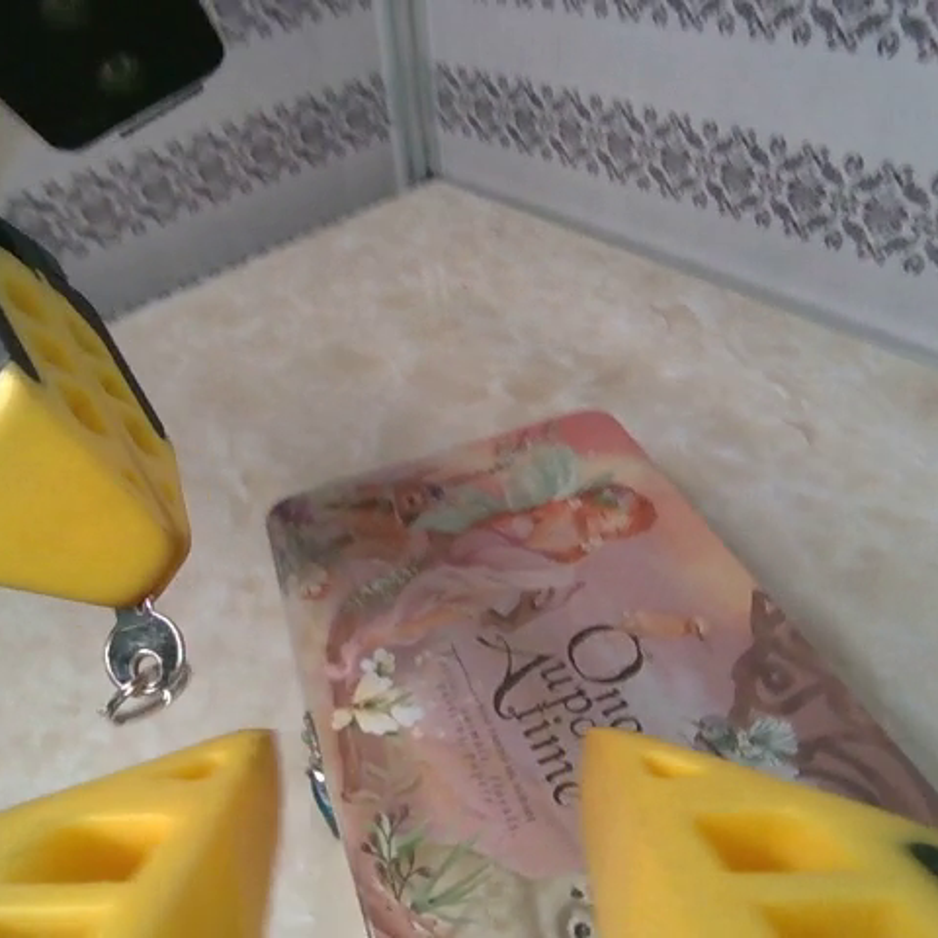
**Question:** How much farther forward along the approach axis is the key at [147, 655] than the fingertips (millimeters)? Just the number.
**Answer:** 36

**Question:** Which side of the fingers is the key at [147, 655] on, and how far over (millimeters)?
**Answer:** left: 48

